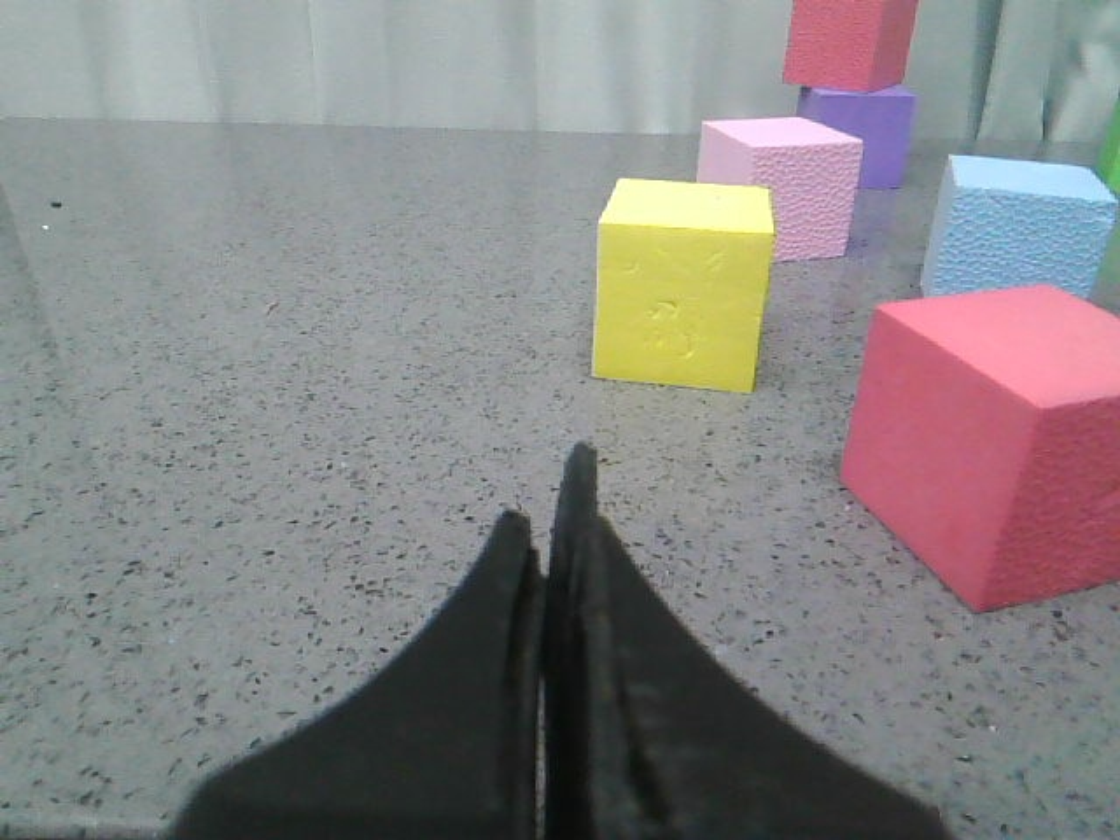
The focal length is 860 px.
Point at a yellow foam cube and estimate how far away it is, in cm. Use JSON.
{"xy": [686, 249], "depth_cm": 29.6}
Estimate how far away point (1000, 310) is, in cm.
23.6
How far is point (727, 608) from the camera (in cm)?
21.6
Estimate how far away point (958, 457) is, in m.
0.215
